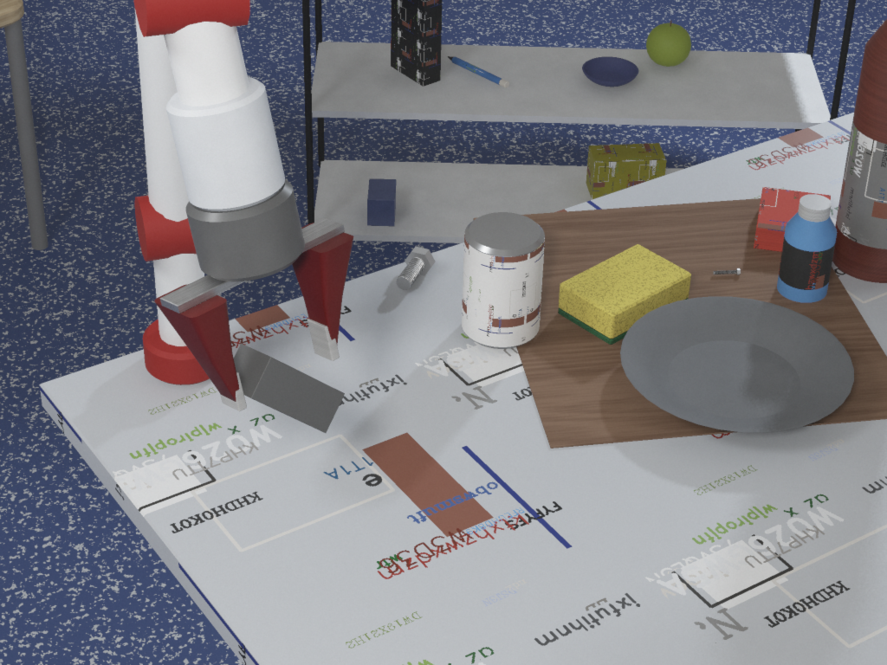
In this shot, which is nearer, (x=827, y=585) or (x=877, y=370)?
(x=827, y=585)

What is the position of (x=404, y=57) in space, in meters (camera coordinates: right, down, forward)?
(-0.068, -0.476, 3.216)

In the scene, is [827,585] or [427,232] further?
[427,232]

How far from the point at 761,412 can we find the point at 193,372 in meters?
0.513

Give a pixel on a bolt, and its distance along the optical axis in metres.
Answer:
[415,267], 1.826 metres

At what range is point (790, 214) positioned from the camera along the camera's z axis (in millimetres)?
1904

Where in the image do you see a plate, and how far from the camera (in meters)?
(737, 364), 1.725 meters

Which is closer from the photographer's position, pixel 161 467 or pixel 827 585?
pixel 827 585

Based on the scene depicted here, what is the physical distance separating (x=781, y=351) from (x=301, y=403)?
25.60 inches

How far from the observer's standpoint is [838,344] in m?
1.720

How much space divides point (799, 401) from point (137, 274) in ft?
5.637

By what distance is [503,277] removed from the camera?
5.554ft

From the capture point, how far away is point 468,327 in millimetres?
1746

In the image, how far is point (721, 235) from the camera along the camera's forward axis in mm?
1918

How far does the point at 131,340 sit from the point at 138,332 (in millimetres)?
24

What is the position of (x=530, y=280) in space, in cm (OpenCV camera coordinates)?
(8.0, -4.8, 170.5)

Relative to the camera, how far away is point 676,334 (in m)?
1.751

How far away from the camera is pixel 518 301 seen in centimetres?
171.1

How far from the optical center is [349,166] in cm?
345.6
